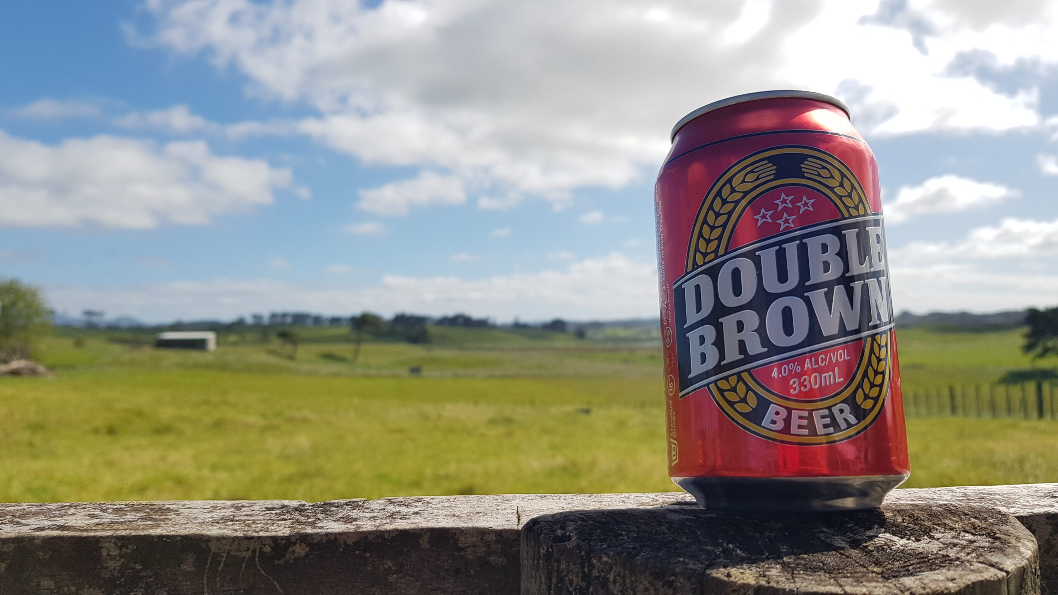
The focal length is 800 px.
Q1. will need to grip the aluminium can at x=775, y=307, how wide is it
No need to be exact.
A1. 63 mm

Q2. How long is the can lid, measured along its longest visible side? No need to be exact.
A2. 52 mm

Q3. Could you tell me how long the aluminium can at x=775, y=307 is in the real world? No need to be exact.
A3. 114 mm

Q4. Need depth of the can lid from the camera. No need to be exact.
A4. 240 mm

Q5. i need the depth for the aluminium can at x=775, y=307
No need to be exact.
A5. 214 mm

